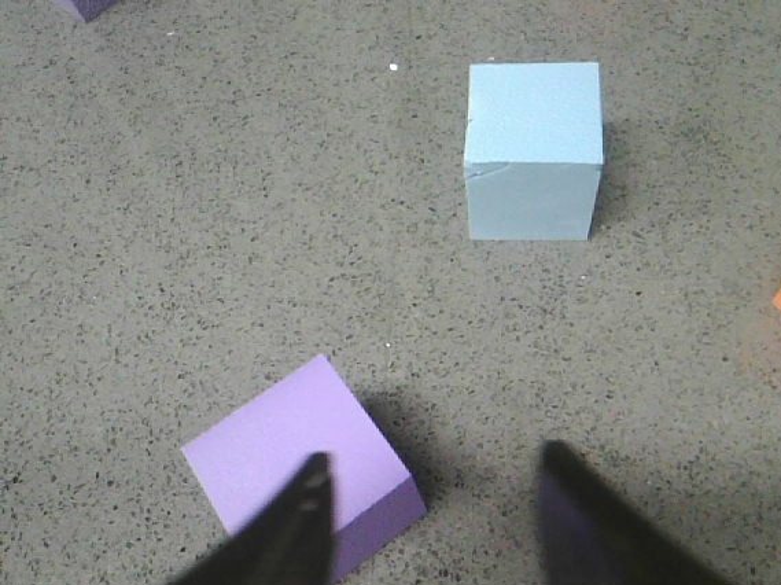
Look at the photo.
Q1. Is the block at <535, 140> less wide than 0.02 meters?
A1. No.

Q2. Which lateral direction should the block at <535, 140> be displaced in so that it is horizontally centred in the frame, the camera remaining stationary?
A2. Left.

